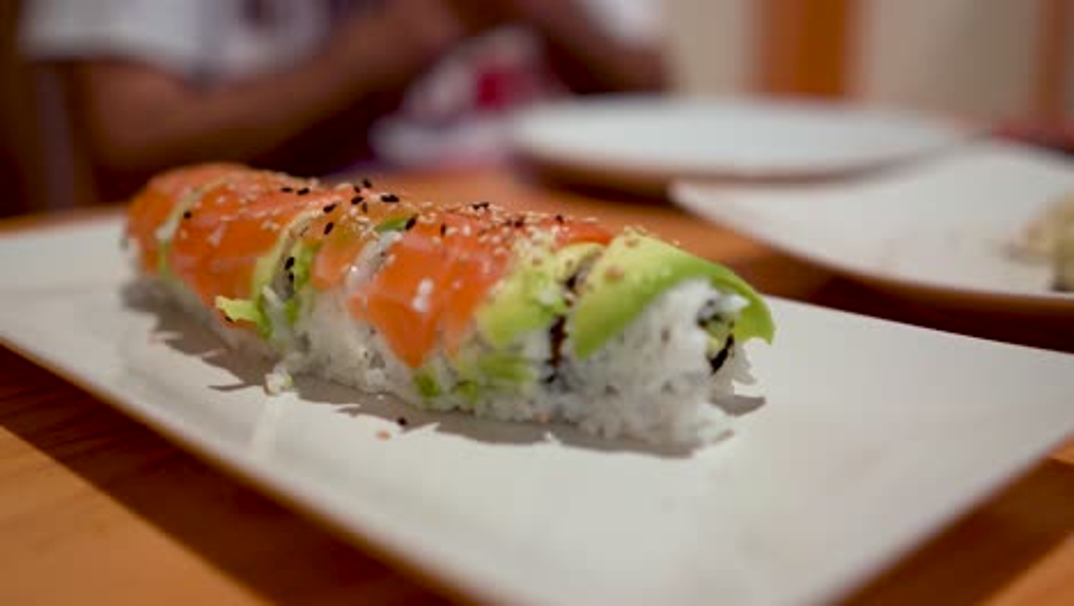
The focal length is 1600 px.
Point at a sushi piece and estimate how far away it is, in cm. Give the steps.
Pixel: (453, 299)
Edges: (127, 230), (746, 363)
Span in pixels = sqrt((746 - 127)^2 + (363 - 230)^2) = 633 px
True span: about 14.7 cm
Distance from the camera = focal length * true span / span in pixels = 1600 * 14.7 / 633 = 37.2 cm
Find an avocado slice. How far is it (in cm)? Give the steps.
Pixel: (643, 285)
Edges: (579, 294), (753, 290)
Span in pixels = sqrt((753 - 579)^2 + (294 - 290)^2) = 174 px
True span: about 3.8 cm
Distance from the camera = focal length * true span / span in pixels = 1600 * 3.8 / 174 = 34.9 cm
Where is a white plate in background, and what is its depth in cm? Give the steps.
Pixel: (721, 138)
Edges: (515, 138), (969, 134)
Span in pixels = sqrt((969 - 515)^2 + (138 - 134)^2) = 454 px
True span: about 22.1 cm
Distance from the camera = focal length * true span / span in pixels = 1600 * 22.1 / 454 = 77.9 cm
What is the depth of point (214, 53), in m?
0.921
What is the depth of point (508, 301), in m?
0.359
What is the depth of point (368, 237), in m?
0.393
